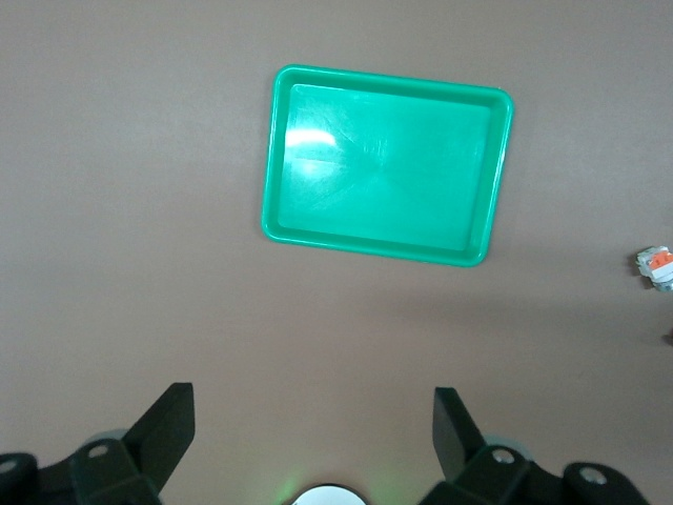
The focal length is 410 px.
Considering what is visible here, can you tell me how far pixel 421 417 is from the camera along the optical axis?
2.233 ft

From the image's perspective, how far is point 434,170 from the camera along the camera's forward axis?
0.61m

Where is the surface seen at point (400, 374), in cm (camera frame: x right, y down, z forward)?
(9.9, 19.2, 66.8)

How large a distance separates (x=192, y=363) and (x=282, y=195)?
1.061 feet

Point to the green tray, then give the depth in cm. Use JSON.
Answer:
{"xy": [385, 166], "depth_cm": 60.9}

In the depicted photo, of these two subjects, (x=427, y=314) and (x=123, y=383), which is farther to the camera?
(x=123, y=383)

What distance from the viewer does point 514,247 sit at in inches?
24.44

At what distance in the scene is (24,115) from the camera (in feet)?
2.05

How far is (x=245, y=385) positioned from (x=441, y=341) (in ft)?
1.10

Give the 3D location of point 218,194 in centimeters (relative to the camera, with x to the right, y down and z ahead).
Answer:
(-18.8, -9.7, 63.1)

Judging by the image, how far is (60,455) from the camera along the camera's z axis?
0.73 meters

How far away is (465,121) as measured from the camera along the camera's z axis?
0.59m

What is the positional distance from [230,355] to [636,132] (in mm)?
706

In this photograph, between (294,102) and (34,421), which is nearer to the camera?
(294,102)

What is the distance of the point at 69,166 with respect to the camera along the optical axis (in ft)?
2.08

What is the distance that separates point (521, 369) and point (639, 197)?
0.32 m

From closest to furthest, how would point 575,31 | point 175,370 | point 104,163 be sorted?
point 575,31 < point 104,163 < point 175,370

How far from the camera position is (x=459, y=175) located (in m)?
0.60
